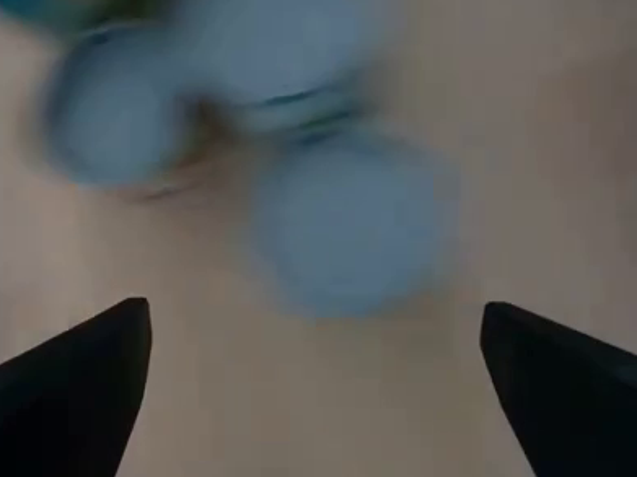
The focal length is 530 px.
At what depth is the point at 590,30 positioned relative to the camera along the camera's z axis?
35.0cm

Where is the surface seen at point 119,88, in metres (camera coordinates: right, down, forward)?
(-0.071, -0.054, 0.183)

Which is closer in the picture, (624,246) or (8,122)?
(624,246)

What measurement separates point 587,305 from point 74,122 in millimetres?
300

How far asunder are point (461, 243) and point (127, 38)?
0.240 m

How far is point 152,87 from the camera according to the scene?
0.595 feet

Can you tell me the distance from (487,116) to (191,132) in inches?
9.05

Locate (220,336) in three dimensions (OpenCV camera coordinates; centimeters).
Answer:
(-7.0, 6.9, 37.0)

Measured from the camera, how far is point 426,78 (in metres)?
0.365

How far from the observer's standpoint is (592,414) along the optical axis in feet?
0.260

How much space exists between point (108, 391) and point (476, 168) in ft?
1.018

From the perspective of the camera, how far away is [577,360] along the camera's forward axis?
82mm

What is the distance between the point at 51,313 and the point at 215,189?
16.4 cm

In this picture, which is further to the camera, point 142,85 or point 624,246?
point 624,246

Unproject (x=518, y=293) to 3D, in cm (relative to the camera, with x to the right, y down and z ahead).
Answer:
(12.4, 3.4, 33.6)

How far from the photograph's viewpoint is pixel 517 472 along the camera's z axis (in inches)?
12.72

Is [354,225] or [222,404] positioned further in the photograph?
[222,404]

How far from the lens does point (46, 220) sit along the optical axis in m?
0.410

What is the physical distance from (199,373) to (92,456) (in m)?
0.305

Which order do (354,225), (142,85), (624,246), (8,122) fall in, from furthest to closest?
1. (8,122)
2. (624,246)
3. (142,85)
4. (354,225)

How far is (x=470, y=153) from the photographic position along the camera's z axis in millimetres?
353

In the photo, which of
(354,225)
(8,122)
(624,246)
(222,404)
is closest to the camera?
(354,225)

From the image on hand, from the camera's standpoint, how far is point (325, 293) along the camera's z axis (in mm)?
159
